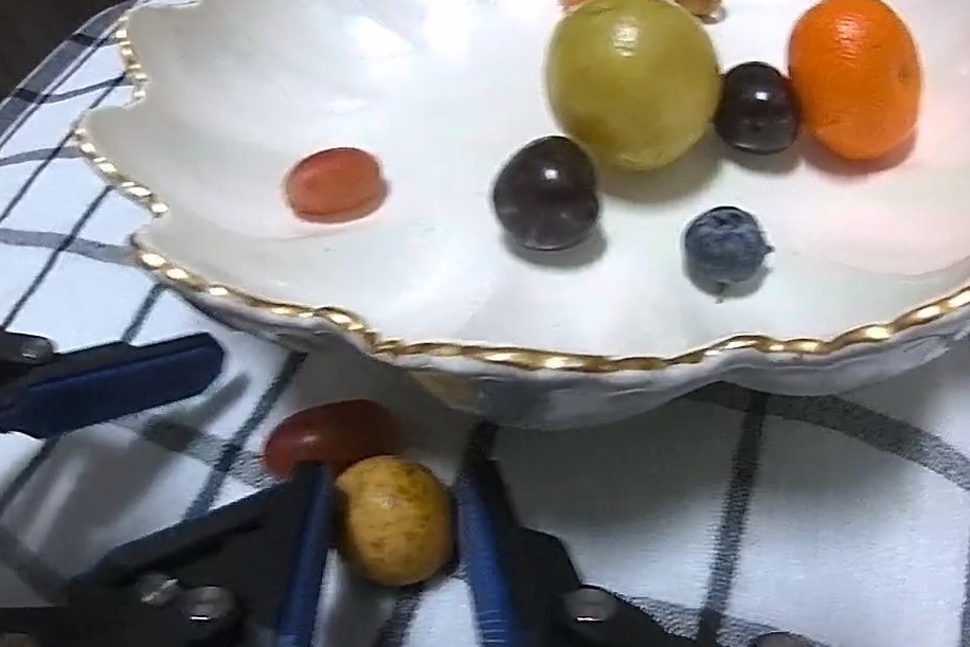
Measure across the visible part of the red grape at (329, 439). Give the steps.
Real size ≈ 3.0 cm
Edges: (263, 463), (391, 417)
Size in pixels = √((391 − 263)² + (463 − 417)²) = 136 px
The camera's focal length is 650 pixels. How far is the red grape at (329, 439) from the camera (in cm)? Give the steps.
Depth = focal length × real size ÷ size in pixels = 650 × 3.0 ÷ 136 = 14.3 cm
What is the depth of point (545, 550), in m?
0.093
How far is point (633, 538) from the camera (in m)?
0.121
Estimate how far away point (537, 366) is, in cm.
7.2
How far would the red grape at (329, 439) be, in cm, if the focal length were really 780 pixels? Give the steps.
Depth = focal length × real size ÷ size in pixels = 780 × 3.0 ÷ 136 = 17.2 cm
